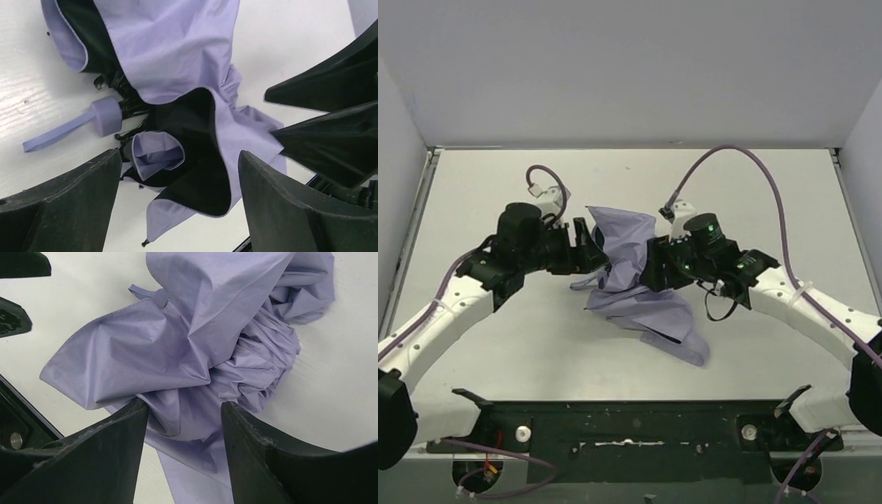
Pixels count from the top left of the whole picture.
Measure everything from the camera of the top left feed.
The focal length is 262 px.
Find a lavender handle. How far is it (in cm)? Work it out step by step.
Pixel: (106, 115)
Endpoints: (22, 144), (121, 111)
Apparent size = sqrt((121 - 22)**2 + (144 - 111)**2) = 104 px
Actual size ~ 9.9 cm
Distance from the camera = focal length * actual size / apparent size = 262 * 9.9 / 104 = 24.9 cm
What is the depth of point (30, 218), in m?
0.07
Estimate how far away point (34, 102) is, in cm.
25.8
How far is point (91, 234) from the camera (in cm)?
10.7
